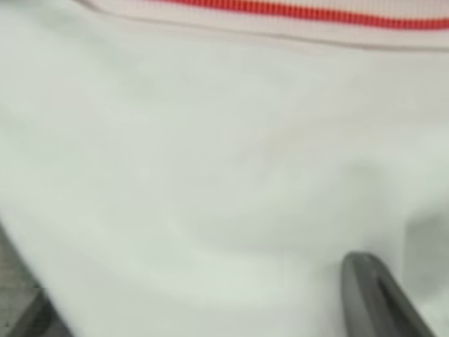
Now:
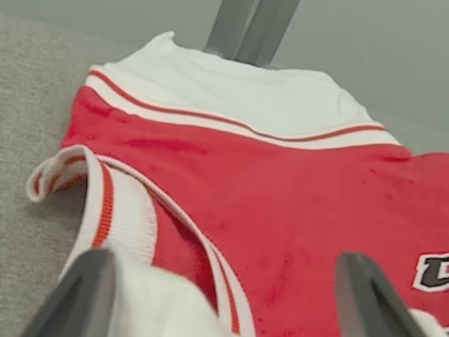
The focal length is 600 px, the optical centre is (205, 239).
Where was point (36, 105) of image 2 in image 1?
out of view
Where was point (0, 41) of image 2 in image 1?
out of view
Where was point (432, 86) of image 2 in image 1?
out of view
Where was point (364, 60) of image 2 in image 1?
out of view
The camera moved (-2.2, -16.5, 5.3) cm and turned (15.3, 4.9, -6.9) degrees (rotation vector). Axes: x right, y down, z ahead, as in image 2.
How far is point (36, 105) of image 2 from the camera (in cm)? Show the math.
Same point in image 1: out of view, so can't triangulate
Depth by eye: about 24.0 cm
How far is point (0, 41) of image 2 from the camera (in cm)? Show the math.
Same point in image 1: out of view, so can't triangulate
Depth by eye: about 27.3 cm
